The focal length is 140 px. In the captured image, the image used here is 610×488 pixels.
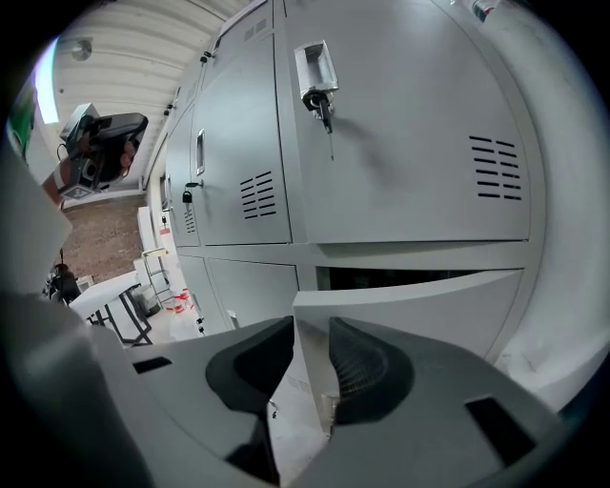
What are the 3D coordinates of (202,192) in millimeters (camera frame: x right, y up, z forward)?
(-238, 124, 269)

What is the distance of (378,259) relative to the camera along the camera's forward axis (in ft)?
0.47

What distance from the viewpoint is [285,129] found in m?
0.15

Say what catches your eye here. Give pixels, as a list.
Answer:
- pale grey bottom-row locker door (429, 298)

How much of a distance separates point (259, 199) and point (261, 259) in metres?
0.09

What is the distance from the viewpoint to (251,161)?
0.621ft

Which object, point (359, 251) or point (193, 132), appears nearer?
point (359, 251)

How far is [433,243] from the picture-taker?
11.3cm

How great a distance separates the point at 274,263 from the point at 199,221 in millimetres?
249

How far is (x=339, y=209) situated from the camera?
0.449 feet

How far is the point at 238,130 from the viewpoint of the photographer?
18.7 cm

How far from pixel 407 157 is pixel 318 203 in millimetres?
95

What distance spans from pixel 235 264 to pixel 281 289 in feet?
0.37

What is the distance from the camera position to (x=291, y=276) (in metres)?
0.20

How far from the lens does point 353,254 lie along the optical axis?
155 mm

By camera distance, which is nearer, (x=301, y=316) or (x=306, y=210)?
(x=301, y=316)

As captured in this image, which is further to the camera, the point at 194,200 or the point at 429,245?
the point at 194,200

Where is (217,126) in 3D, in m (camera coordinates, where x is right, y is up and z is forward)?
(-0.181, 0.242, 0.208)
